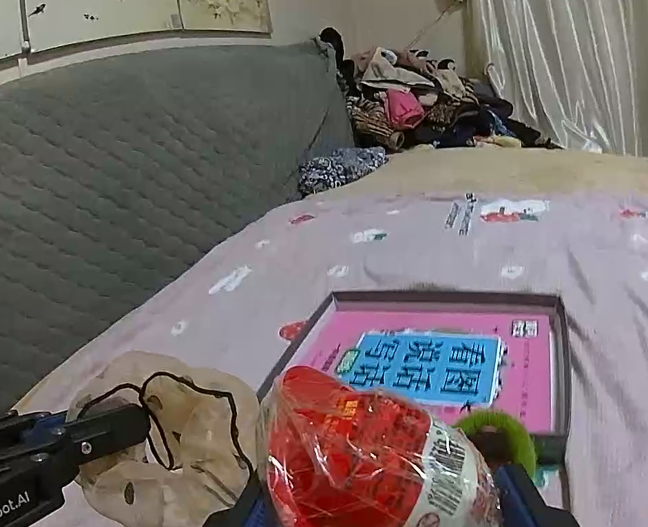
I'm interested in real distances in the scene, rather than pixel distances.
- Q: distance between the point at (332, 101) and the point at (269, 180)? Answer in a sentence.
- The direct distance between the point at (332, 101) and the point at (269, 180) works out to 63.1 centimeters.
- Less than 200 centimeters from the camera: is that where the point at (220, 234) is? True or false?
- true
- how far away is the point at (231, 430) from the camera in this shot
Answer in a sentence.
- The picture puts the point at (231, 430) at a depth of 16.6 centimeters.
